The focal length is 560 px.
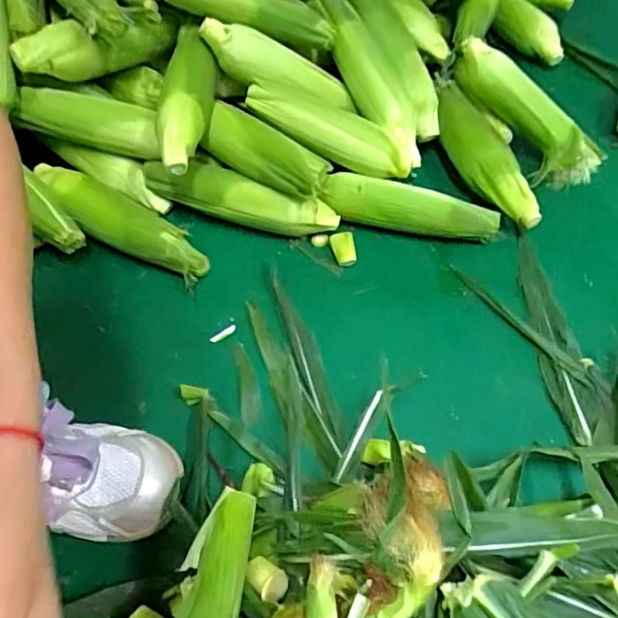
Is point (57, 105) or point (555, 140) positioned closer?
point (57, 105)

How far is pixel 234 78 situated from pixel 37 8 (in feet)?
0.774

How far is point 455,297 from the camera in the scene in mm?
614

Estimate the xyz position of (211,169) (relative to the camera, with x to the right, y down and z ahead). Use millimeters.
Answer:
(-113, -163, 655)

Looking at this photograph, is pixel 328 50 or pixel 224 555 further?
pixel 328 50

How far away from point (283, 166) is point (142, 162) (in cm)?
17.1

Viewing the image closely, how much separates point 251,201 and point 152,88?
188 mm

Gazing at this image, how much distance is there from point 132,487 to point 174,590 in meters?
0.087

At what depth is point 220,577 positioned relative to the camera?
38.1 centimetres

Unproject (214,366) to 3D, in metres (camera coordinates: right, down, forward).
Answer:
(-0.095, 0.058, 0.564)

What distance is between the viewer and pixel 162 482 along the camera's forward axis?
47.0 centimetres

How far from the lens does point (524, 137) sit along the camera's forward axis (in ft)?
2.425

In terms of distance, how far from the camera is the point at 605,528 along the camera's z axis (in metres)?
0.367

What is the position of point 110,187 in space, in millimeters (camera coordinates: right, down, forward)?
(-232, -142, 657)

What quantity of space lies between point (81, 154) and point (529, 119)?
0.544m

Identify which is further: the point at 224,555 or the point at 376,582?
the point at 224,555

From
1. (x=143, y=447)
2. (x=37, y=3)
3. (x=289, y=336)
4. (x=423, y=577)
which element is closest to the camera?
(x=423, y=577)

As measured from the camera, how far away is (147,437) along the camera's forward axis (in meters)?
0.498

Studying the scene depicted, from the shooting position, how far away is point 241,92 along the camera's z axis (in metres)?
0.650

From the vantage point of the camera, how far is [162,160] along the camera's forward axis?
0.627 metres

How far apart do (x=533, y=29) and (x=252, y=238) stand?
53.6 cm

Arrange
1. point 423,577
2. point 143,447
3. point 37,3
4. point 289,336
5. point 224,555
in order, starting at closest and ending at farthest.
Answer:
1. point 423,577
2. point 224,555
3. point 143,447
4. point 289,336
5. point 37,3

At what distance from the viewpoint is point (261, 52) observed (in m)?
0.628
